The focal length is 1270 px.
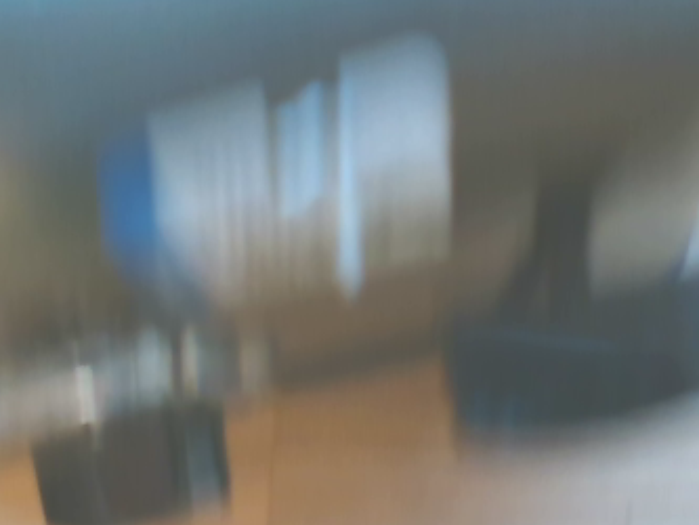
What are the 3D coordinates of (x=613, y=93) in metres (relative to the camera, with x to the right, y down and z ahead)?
(0.026, -0.017, 0.124)

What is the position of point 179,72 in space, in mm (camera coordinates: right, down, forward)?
(-15, -17, 115)

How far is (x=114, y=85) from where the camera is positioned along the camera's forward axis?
11.5cm

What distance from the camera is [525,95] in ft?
0.403

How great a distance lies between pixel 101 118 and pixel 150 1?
0.040ft

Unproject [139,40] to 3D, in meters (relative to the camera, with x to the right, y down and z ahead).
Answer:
(-0.019, -0.020, 0.113)

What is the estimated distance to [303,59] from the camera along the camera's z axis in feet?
0.382

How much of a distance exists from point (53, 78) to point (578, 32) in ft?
0.157

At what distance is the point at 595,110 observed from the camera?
0.413 ft

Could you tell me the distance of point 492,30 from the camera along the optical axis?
11.7 cm

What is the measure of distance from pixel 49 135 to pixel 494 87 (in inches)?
1.65

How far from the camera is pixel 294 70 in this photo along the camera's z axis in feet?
0.384

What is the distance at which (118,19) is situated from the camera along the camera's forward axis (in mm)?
112

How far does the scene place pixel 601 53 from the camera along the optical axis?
120mm

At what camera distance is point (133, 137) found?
0.119 metres
